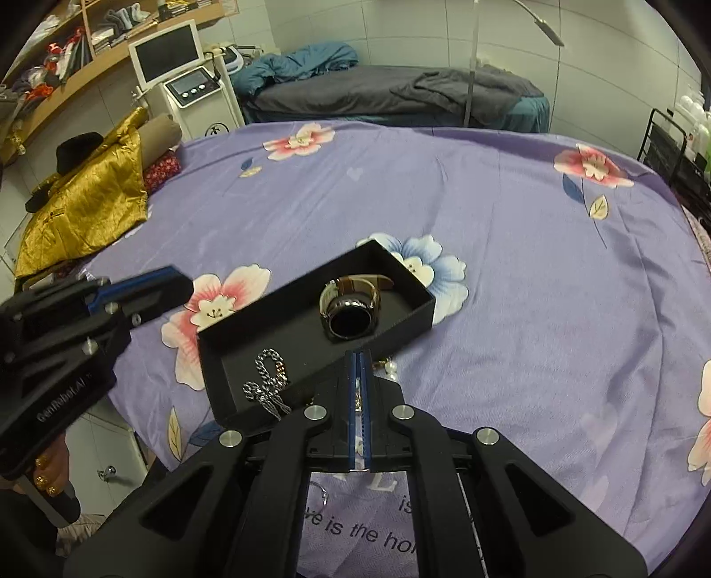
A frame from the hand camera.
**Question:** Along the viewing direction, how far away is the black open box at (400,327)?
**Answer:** 21 centimeters

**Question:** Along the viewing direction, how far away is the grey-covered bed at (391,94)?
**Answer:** 72 centimeters

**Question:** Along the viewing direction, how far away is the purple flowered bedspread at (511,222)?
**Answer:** 29 centimeters

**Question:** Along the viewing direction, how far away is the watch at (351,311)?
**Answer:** 23 centimeters

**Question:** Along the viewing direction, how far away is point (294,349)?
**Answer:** 25 centimeters

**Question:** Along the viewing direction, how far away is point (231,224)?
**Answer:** 39 centimeters

